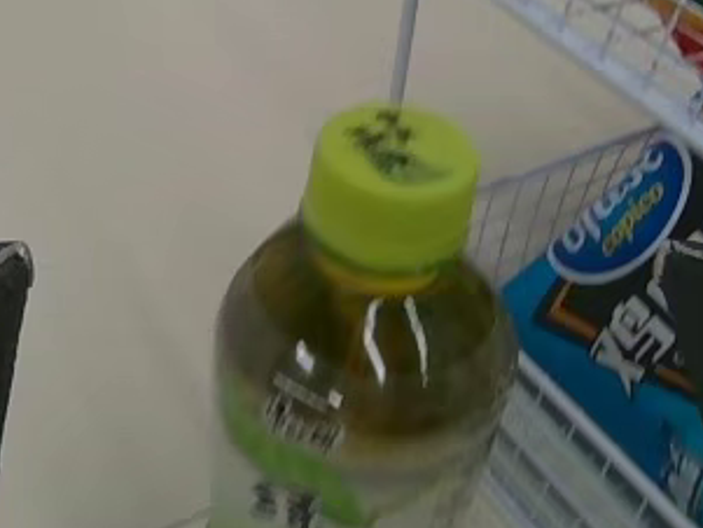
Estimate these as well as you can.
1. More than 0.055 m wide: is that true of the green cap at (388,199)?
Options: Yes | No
No
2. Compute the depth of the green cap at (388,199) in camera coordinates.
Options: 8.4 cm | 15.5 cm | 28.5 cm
15.5 cm
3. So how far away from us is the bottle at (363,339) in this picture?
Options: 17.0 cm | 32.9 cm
17.0 cm
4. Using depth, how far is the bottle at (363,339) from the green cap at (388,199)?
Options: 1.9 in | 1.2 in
1.2 in
